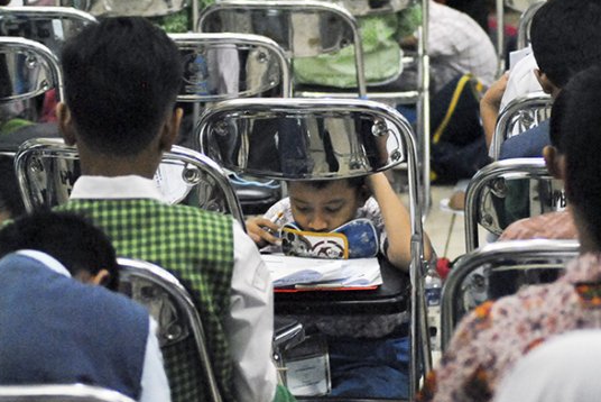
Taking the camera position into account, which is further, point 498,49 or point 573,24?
point 498,49

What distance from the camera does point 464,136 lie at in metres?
8.95

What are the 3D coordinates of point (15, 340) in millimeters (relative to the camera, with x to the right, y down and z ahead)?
(-258, 126, 2633)

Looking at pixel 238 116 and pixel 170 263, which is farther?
pixel 238 116

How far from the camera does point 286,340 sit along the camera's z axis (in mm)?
4304

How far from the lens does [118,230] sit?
3471 millimetres

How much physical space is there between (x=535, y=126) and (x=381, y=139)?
0.81 feet

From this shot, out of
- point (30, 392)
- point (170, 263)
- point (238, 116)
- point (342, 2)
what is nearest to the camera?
point (30, 392)

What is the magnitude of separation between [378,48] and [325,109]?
3679mm

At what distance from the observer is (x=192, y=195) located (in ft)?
14.2

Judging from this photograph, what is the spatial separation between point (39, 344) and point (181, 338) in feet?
1.99

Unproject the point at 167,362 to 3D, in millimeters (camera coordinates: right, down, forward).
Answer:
(-154, 186, 3370)

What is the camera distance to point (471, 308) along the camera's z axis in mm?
3182

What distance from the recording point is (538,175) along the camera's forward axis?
398cm

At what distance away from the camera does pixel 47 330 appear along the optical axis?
8.72 ft

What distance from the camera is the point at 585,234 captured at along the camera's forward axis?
2.59 meters

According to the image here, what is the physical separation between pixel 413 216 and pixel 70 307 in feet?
7.06

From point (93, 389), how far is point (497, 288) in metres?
0.86

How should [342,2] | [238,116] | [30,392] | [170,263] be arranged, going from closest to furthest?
[30,392]
[170,263]
[238,116]
[342,2]

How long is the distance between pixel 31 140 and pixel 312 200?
87cm

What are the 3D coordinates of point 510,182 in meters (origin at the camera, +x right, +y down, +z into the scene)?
(0.30, -0.03, 4.13)

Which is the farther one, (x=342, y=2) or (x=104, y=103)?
(x=342, y=2)

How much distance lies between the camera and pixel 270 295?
3537 mm
